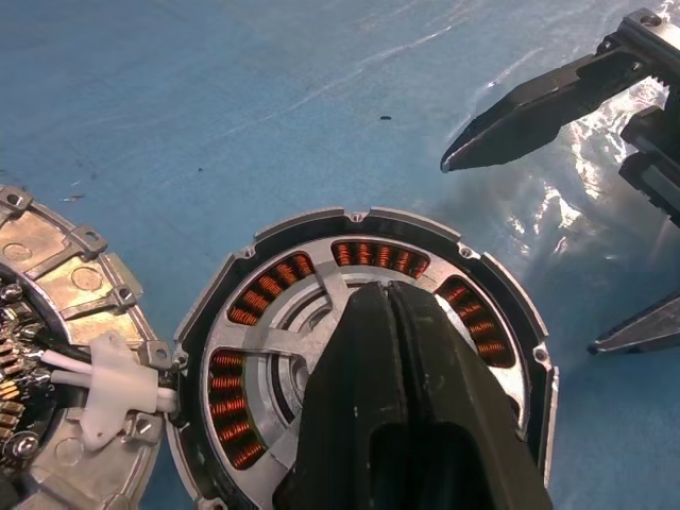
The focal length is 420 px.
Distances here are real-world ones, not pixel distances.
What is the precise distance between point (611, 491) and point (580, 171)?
0.141 m

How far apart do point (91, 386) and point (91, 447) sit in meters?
0.012

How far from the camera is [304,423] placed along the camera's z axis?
0.066m

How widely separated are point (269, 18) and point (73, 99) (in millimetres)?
137

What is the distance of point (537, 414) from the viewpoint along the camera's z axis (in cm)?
9.8

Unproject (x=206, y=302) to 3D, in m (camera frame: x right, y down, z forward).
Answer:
(-0.036, 0.011, 0.112)

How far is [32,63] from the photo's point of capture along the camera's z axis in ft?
0.759

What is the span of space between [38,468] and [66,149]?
16.6cm

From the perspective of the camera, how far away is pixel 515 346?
10.4 cm

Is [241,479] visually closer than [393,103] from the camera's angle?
Yes

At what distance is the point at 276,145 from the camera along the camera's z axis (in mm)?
201

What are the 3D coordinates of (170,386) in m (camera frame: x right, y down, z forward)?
(-0.040, 0.030, 0.099)

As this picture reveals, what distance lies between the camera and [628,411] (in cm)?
13.9

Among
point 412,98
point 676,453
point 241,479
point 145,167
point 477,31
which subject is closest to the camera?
point 241,479

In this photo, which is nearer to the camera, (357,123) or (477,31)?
(357,123)

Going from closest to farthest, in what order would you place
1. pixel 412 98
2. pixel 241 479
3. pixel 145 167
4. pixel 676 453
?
pixel 241 479
pixel 676 453
pixel 145 167
pixel 412 98

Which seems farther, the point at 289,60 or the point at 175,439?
the point at 289,60

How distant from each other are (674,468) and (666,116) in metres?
0.120

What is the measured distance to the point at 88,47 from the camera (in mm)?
245

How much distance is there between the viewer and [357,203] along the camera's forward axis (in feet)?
0.596

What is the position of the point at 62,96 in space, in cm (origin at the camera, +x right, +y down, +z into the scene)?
(-14.6, -8.7, 21.6)

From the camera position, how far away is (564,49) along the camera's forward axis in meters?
0.280

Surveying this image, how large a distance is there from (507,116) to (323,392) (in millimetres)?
116
